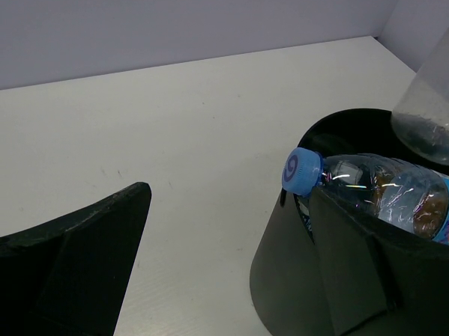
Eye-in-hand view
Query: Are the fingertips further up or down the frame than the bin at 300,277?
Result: up
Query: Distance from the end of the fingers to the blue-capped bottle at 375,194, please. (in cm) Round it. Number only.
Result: 10
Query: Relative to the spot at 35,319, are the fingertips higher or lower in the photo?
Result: higher
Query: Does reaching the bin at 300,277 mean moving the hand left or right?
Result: right
